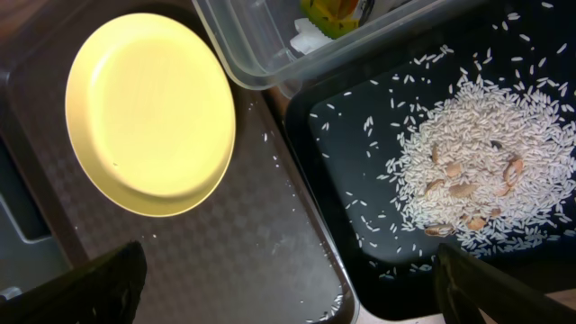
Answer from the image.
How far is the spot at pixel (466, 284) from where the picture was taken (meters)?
0.078 m
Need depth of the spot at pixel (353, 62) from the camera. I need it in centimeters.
22.8 cm
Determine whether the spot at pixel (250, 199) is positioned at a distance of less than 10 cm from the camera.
nope
